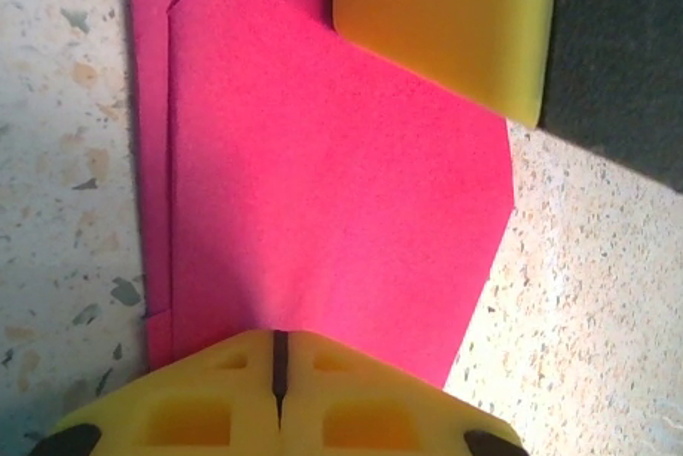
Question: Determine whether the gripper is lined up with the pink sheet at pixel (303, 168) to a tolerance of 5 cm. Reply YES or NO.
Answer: YES

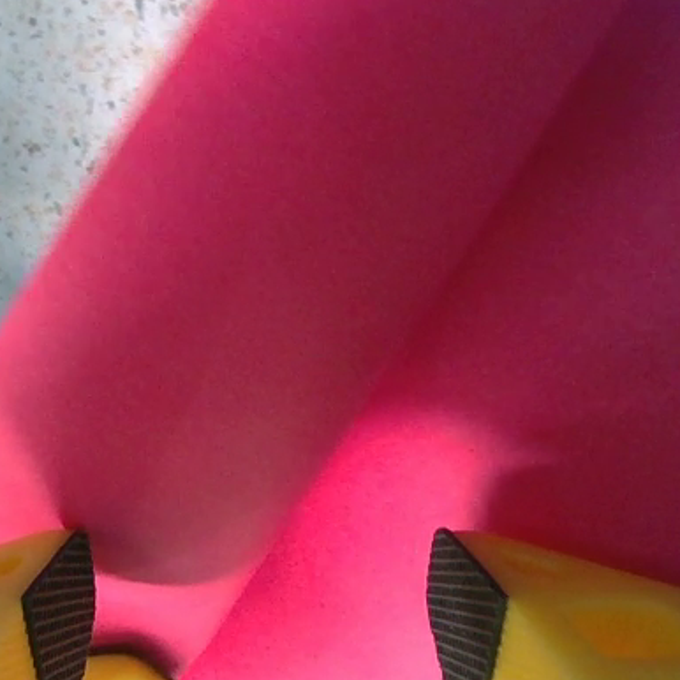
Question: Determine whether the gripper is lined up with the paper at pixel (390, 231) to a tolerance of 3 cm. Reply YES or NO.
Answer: NO

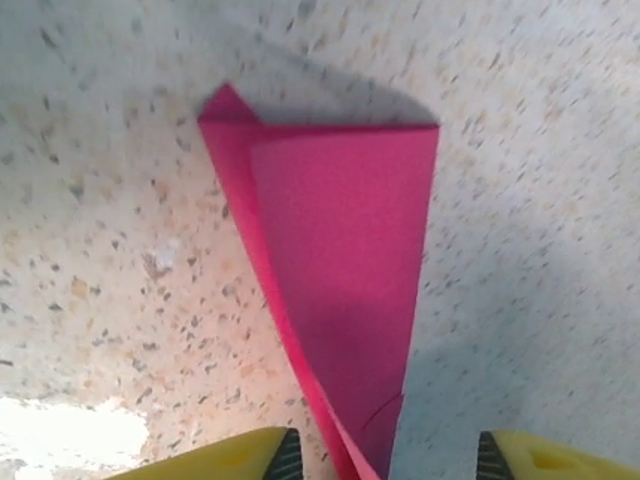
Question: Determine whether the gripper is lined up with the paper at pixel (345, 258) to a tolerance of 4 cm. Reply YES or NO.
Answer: YES

